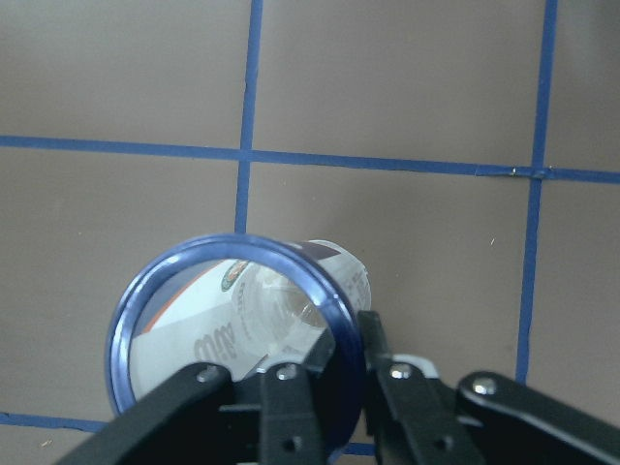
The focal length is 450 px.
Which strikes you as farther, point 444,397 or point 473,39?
point 473,39

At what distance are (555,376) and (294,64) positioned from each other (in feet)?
1.108

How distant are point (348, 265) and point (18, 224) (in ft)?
0.940

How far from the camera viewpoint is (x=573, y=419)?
0.095 meters

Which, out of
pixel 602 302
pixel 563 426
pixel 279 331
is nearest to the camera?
pixel 563 426

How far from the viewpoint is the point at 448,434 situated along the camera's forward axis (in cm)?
8.3

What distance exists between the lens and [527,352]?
372 millimetres

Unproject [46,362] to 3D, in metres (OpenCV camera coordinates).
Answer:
(-0.230, 0.112, 0.383)

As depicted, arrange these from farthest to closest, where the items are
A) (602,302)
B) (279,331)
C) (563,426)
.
(602,302) > (279,331) > (563,426)

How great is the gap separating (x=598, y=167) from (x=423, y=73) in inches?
6.45

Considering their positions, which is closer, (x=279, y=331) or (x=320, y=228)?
(x=279, y=331)

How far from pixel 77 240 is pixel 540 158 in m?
0.394

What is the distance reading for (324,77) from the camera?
38.2 centimetres

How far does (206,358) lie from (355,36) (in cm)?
30.5

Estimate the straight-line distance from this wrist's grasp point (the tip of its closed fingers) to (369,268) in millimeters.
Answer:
220

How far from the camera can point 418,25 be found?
0.380 meters

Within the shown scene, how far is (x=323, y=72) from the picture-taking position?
382 mm

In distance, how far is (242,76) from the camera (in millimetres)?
384

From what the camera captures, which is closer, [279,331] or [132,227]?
[279,331]

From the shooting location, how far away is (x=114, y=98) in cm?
38.7

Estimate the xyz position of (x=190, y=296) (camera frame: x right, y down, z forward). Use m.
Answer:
(-0.053, 0.027, 0.187)

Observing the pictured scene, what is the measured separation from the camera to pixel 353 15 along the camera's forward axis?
382mm

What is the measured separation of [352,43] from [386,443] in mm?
346

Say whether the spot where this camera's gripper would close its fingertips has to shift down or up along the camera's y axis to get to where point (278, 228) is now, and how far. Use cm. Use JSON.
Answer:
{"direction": "up", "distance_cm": 4.1}

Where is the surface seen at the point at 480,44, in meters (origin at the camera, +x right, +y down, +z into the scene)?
(0.135, -0.156, 0.378)

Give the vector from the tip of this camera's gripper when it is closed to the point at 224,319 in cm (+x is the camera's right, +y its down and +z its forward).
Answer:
(-5.2, -0.1, 3.6)

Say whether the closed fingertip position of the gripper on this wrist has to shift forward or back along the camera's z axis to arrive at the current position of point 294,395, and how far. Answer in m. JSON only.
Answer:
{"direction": "back", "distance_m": 0.054}
